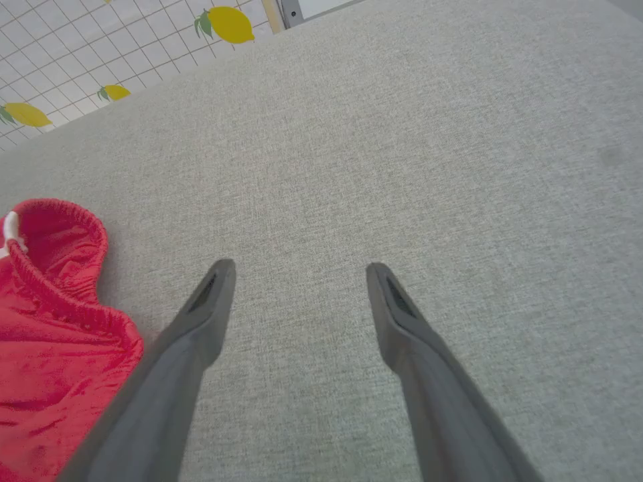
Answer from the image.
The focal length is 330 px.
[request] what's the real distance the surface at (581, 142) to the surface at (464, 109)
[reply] 0.058 m.
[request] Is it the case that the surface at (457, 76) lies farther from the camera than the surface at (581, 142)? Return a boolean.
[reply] True
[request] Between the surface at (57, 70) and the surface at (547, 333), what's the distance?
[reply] 0.925 m.
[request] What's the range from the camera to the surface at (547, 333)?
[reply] 0.131 m.
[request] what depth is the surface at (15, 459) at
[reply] 0.115 m.
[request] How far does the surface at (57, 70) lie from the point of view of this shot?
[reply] 0.647 m.
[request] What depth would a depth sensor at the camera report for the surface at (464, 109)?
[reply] 0.195 m.
